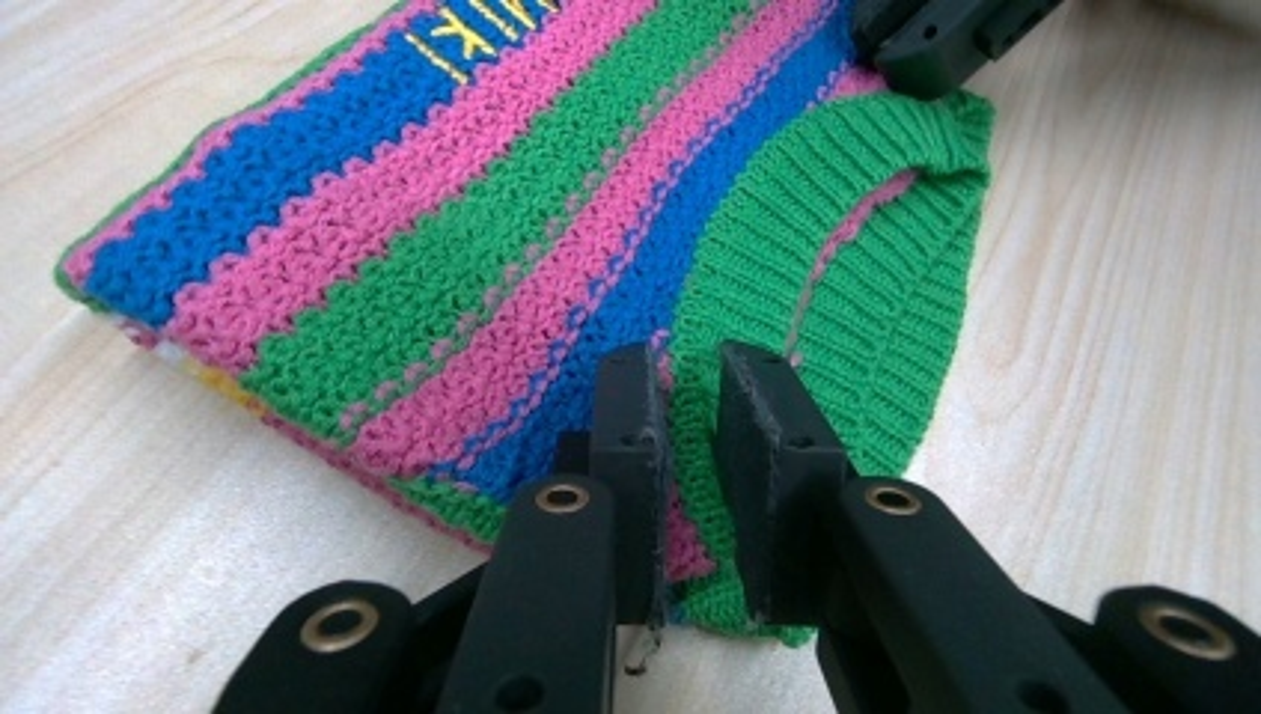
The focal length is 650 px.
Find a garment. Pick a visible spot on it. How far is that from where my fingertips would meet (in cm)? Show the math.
Where the fingertips would meet: at (685, 400), depth ≈ 11.4 cm
Garment: at (539, 185), depth ≈ 10.5 cm
Forward = object depth - fingertip depth = 10.5 - 11.4 = -0.9 cm
Right of the fingertips ≈ -2.4 cm
Down from the fingertips ≈ -3.5 cm
Total distance = √(forward² + right² + down²) = √((-0.9)² + (-2.4)² + (-3.5)²) = 4.3 cm
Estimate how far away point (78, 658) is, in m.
0.093
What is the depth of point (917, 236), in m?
0.131
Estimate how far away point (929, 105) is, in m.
0.143
